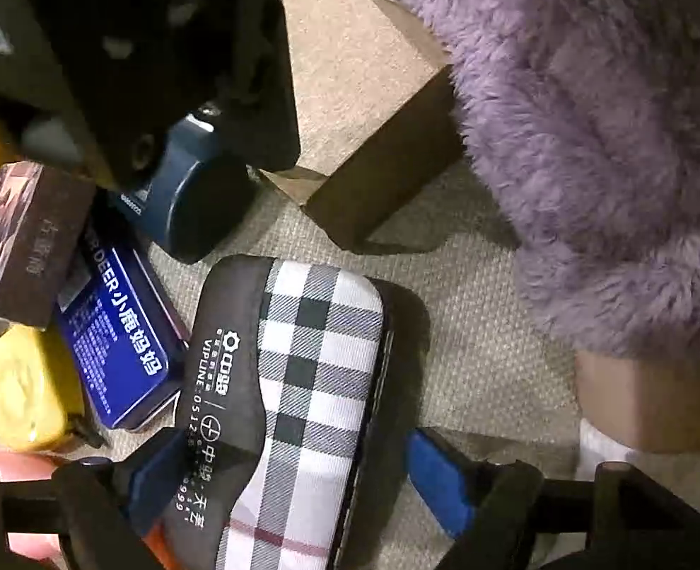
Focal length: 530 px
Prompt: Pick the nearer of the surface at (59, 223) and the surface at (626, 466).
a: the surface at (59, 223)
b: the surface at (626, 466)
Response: b

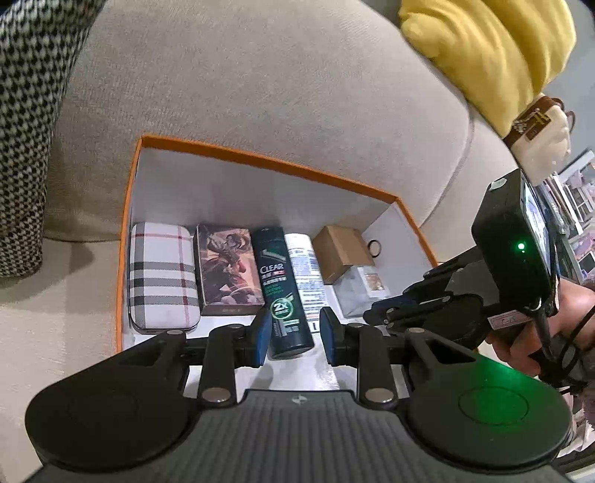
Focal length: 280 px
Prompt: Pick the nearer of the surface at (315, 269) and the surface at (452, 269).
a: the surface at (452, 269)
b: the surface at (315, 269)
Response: a

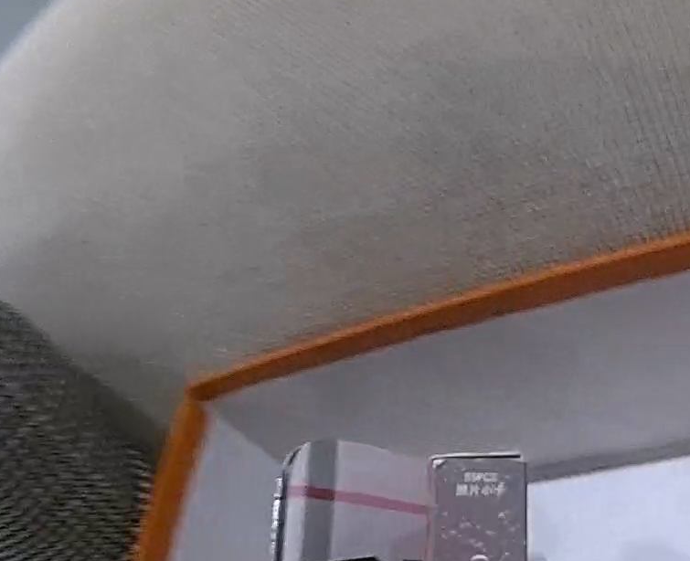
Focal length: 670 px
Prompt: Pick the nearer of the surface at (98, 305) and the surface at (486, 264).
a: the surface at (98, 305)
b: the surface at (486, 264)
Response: b

